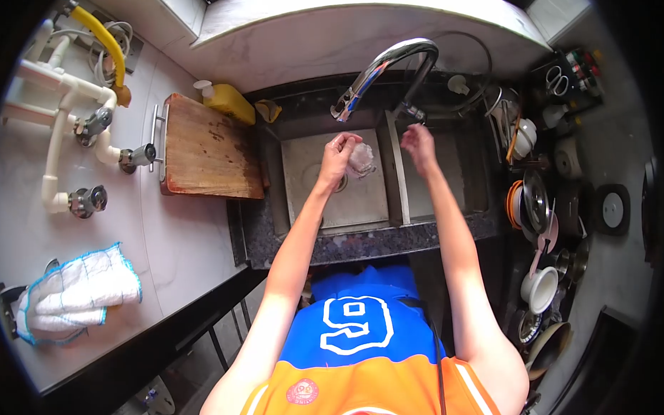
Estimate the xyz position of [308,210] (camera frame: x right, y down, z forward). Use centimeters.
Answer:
(-4.5, 0.6, 42.0)

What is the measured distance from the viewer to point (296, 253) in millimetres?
408

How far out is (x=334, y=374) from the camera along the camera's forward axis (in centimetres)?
21.5

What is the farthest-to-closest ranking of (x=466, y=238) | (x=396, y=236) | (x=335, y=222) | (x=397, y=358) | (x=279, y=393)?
(x=335, y=222)
(x=396, y=236)
(x=466, y=238)
(x=397, y=358)
(x=279, y=393)

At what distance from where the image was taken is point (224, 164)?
1.642ft

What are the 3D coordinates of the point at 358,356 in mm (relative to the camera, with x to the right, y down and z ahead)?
(38, 201, 246)

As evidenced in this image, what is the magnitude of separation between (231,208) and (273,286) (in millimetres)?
351

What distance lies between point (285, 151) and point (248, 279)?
0.532 meters

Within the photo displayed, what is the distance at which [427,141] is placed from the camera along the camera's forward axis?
468mm

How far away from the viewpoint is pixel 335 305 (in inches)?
15.56

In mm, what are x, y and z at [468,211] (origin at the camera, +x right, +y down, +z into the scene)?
(572, 14, 792)

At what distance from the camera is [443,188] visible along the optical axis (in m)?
0.434

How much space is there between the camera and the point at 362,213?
2.870ft

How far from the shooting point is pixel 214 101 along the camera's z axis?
1.558ft

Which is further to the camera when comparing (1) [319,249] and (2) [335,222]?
(2) [335,222]

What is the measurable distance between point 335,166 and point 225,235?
0.399 metres

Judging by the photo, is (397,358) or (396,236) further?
(396,236)

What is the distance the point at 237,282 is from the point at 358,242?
41.4cm

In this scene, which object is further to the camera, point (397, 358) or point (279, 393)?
point (397, 358)

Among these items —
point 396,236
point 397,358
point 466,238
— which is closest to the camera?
point 397,358

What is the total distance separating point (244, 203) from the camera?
2.218 ft

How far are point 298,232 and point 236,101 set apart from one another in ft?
1.387

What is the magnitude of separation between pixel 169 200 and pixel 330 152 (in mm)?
350
